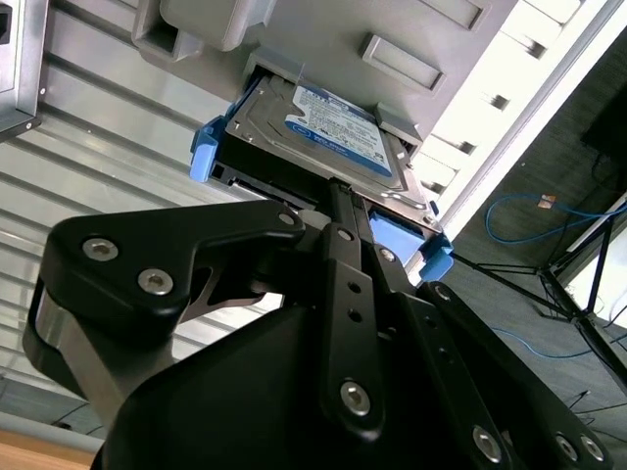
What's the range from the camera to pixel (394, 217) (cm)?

Around 16.5 cm

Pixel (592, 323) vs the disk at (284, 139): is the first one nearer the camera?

No

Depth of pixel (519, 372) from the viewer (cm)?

Around 9.5 cm

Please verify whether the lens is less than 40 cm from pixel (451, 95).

Yes

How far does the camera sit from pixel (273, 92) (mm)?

Around 211 mm

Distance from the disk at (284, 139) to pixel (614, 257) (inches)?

Around 53.1 in

